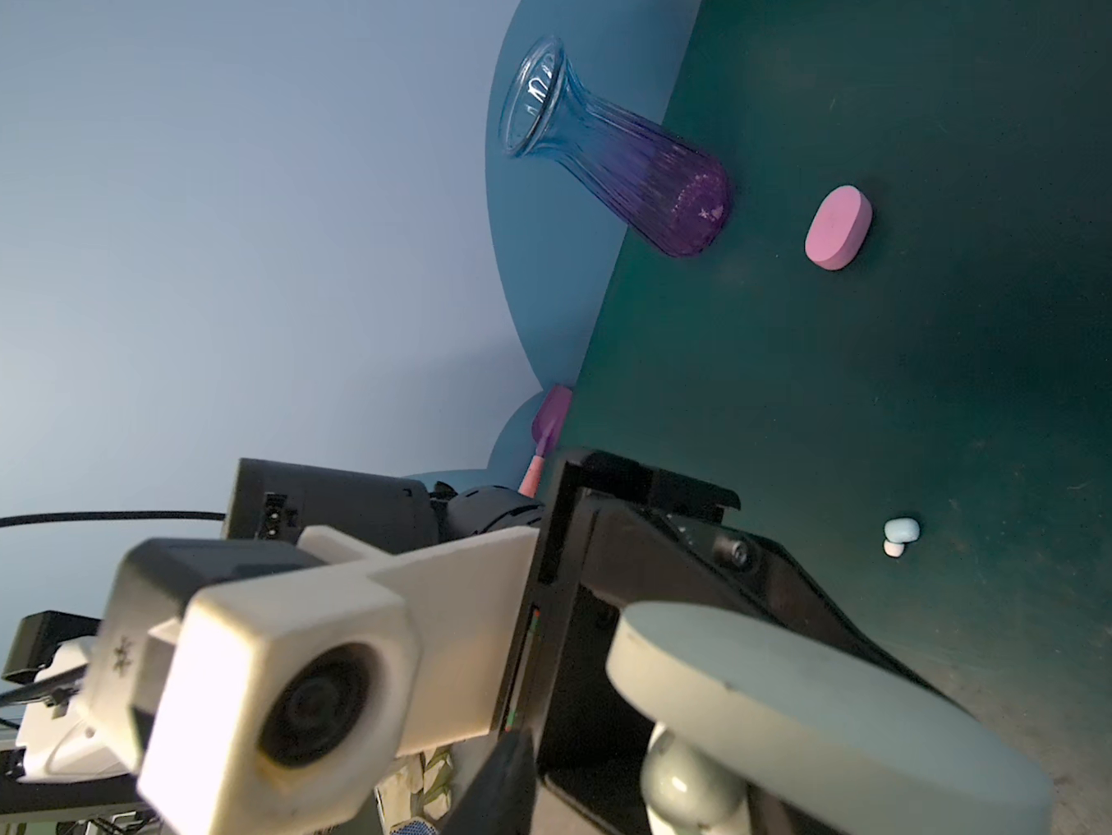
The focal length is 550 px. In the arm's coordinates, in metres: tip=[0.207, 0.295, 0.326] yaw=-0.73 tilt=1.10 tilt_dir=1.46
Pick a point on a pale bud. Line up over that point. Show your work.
Pale bud: pixel (690, 782)
Where the gripper would land: (653, 761)
Gap right in the image ≈ 0.007 m
Gap up in the image ≈ -0.002 m
Image right, in the arm's axes = (cos(yaw), sin(yaw)) = (cos(-0.73), sin(-0.73)) = (0.745, -0.667)
Image up, in the arm's axes = (-sin(yaw), cos(yaw)) = (0.667, 0.745)
Move = gap right × image right + gap up × image up = 0.007 × (0.745, -0.667) + (-0.002) × (0.667, 0.745) = (0.004, -0.006) m
New position = tip + move = (0.207, 0.295) + (0.004, -0.006) = (0.211, 0.289) m
Distance to move = √(0.004² + (-0.006)²) = 0.007 m
Lined up before moving (within 0.02 m)? 0.007 < 0.02, so yes
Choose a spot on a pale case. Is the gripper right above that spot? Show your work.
Pale case: pixel (826, 728)
Where the gripper would land: (653, 761)
Gap right in the image ≈ 0.042 m
Gap up in the image ≈ 0.009 m
Image right, in the arm's axes = (cos(yaw), sin(yaw)) = (cos(-0.73), sin(-0.73)) = (0.745, -0.667)
Image up, in the arm's axes = (-sin(yaw), cos(yaw)) = (0.667, 0.745)
Move = gap right × image right + gap up × image up = 0.042 × (0.745, -0.667) + 0.009 × (0.667, 0.745) = (0.037, -0.021) m
New position = tip + move = (0.207, 0.295) + (0.037, -0.021) = (0.244, 0.274) m
Distance to move = √(0.037² + (-0.021)²) = 0.043 m
Lined up (within 0.02 m)? 0.043 ≥ 0.02, so no
